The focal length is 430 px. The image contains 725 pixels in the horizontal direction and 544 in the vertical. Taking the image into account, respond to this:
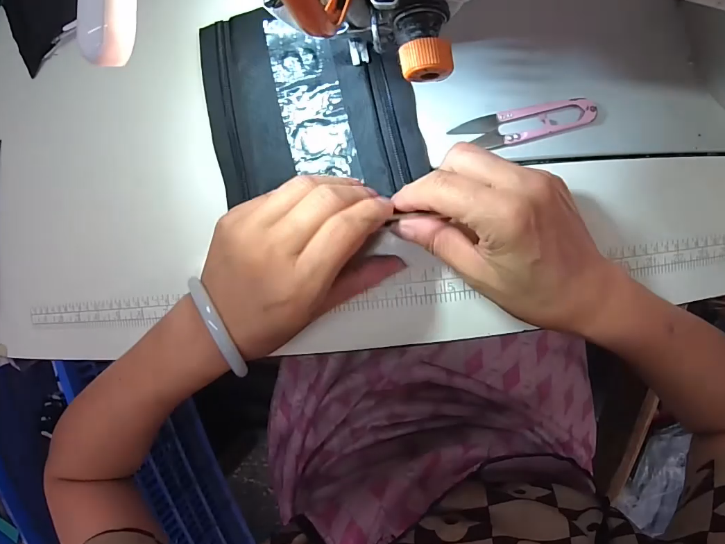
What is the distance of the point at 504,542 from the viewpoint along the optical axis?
22.6cm

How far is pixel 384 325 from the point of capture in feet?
0.928

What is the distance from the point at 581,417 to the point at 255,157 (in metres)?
0.471

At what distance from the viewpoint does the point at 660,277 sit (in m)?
0.256

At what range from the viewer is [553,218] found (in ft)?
0.635

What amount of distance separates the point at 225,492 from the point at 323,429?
0.484 m

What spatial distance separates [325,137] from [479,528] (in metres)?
0.283

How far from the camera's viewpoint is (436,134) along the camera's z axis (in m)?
0.267

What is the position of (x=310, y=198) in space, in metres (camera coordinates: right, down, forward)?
(-0.027, -0.037, 0.216)

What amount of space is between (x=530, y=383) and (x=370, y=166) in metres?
0.314

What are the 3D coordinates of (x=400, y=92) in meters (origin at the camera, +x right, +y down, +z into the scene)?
(0.024, -0.119, 0.266)

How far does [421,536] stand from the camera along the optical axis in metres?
0.247

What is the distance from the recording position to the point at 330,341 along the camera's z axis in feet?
0.959

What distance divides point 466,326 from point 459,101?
5.91 inches

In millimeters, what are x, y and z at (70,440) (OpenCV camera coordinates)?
(-218, 126, 244)

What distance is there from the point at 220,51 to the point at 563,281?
27.5cm

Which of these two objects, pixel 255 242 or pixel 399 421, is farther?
pixel 399 421

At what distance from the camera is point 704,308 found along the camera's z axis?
555 mm

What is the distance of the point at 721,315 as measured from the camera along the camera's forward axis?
51.9 centimetres

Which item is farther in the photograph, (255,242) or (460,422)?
(460,422)
